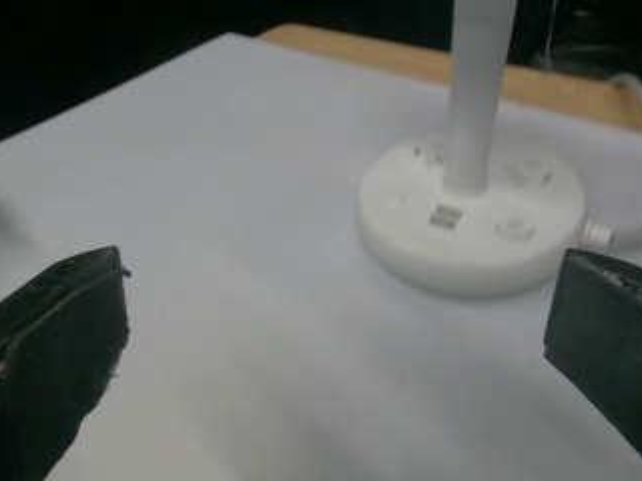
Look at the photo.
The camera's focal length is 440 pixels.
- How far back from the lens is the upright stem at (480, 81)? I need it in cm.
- 19.4 cm
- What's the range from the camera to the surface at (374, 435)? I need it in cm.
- 18.5 cm
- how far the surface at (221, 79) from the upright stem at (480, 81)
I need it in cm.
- 34.2 cm
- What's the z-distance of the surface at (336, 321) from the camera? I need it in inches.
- 9.0 in
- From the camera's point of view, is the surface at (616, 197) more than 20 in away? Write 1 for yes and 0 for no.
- 0
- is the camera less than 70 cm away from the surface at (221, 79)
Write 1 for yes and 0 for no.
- 1
